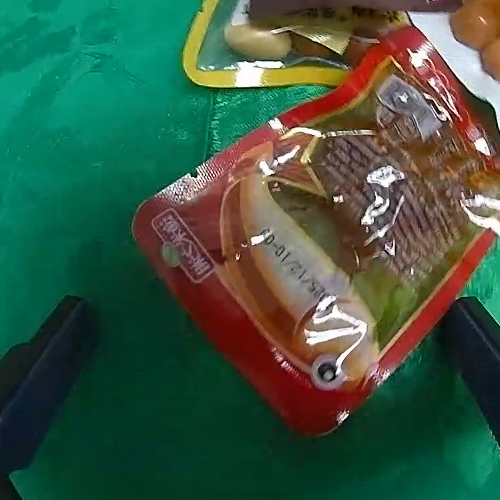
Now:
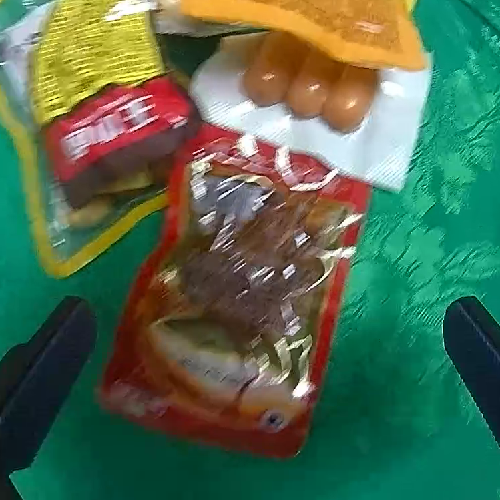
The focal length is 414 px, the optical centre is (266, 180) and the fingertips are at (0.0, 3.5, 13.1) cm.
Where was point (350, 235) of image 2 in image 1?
out of view
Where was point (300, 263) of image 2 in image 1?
[450, 211]
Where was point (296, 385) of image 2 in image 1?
[375, 343]
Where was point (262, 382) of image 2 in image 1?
[339, 317]
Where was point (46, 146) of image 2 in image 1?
out of view
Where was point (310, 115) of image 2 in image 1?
[499, 78]
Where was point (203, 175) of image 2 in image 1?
[397, 71]
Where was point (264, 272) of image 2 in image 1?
[413, 194]
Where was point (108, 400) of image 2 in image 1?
[146, 225]
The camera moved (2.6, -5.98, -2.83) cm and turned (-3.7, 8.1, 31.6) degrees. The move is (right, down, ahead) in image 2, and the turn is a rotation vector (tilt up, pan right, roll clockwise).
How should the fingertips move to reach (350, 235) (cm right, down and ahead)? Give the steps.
Same point in image 1: out of view, so can't triangulate
Depth: about 16.8 cm
Right of the camera = (x - centre x) * depth / focal length = (350 - 266) * 16.8 / 414 = 3.4 cm
Down from the camera = (y - centre y) * depth / focal length = (235 - 180) * 16.8 / 414 = 2.2 cm
Offset = (right, down, depth) - fingertips = (3.4, 2.2, 16.8) - (0.0, 3.5, 13.1) = (3.4, -1.3, 3.7) cm
Between the fingers? no
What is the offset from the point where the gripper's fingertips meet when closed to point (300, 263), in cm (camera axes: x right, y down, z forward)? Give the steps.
Same point in image 1: (450, 211)
Lens distortion: noticeable, but triangulation still works here
Without the rotation = (450, 211) rotated by (3.7, -8.1, -31.6) degrees = (370, 104)
Parallax in y = 104 - 263 = -159 px
Pixels from centre = 104 - 180 = -76 px
Depth = (focal length * move down - pixels from centre * move ahead) / parallax = (414 * (-5.98) - (-76) * (-2.83)) / (-159) = (-2475.72 - 215.08) / (-159) = -2690.8 / (-159) = 16.9 cm
Right of the camera = (x - centre x) * depth / focal length = (300 - 266) * 16.9 / 414 = 1.4 cm
Down from the camera = (y - centre y) * depth / focal length = (263 - 180) * 16.9 / 414 = 3.4 cm
Offset = (right, down, depth) - fingertips = (1.4, 3.4, 16.9) - (0.0, 3.5, 13.1) = (1.4, -0.1, 3.8) cm
Between the fingers? no
